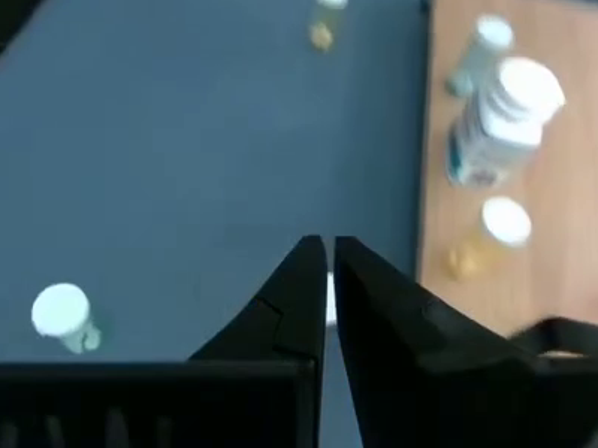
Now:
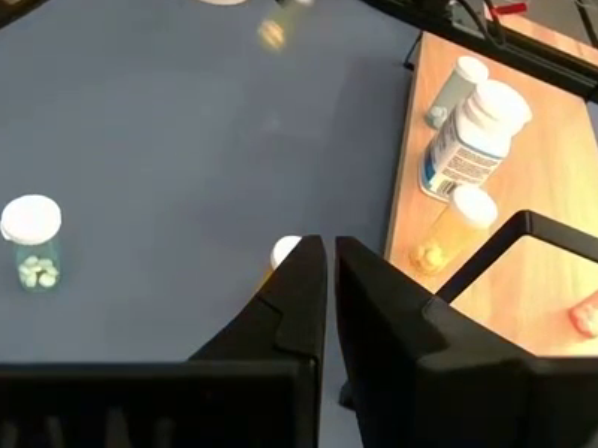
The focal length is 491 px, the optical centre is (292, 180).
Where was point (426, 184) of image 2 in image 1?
[453, 173]
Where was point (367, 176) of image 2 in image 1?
[391, 159]
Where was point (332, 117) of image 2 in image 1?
[347, 93]
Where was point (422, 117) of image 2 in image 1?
[443, 86]
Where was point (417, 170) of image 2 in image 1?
[443, 154]
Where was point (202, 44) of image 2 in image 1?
[198, 34]
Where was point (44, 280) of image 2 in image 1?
[88, 343]
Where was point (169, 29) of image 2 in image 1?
[161, 23]
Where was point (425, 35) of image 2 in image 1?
out of view
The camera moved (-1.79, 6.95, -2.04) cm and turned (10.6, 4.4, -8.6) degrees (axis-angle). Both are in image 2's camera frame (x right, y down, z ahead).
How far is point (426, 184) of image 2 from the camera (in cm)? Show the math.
Match in image 1: (453, 173)
Lens distortion: small
Corrected for the turn = (453, 173) rotated by (-10.6, -4.4, 8.6) degrees = (407, 285)
Shift in y = 285 - 184 = 101 px
Pixels from centre = 285 - 180 = 105 px
Depth = (focal length · move down - pixels from centre · move ahead) / shift = (491 · 6.95 - 105 · (-2.04)) / 101 = (3412.45 - (-214.2)) / 101 = 3626.65 / 101 = 35.9 cm
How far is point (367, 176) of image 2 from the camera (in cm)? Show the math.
Match in image 1: (391, 159)
Lens distortion: small
Corrected for the turn = (391, 159) rotated by (-10.6, -4.4, 8.6) degrees = (348, 262)
Shift in y = 262 - 176 = 86 px
Pixels from centre = 262 - 180 = 82 px
Depth = (focal length · move down - pixels from centre · move ahead) / shift = (491 · 6.95 - 82 · (-2.04)) / 86 = (3412.45 - (-167.28)) / 86 = 3579.73 / 86 = 41.6 cm
